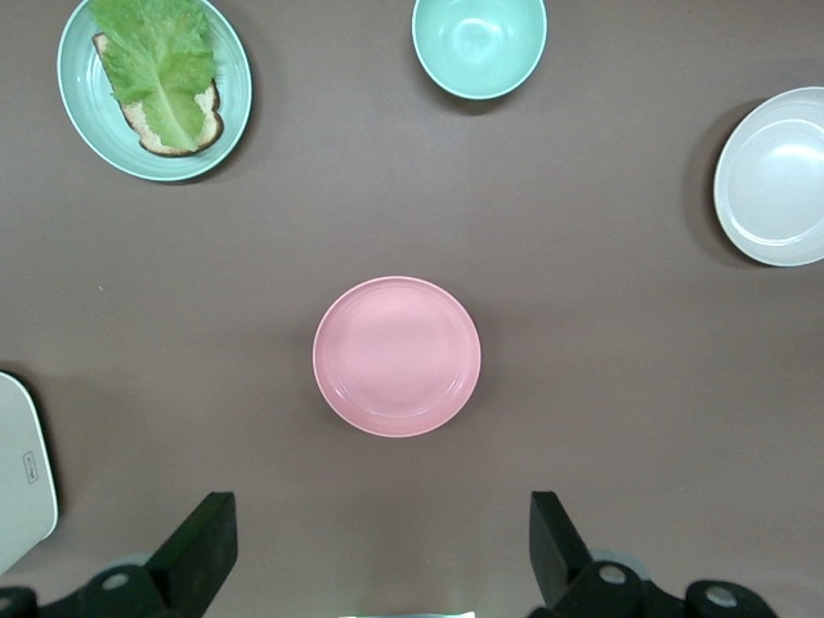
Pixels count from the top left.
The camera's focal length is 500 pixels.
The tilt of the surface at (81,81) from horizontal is 14°.
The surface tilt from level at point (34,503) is 89°.
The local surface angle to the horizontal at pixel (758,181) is 1°.
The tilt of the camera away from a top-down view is 11°.
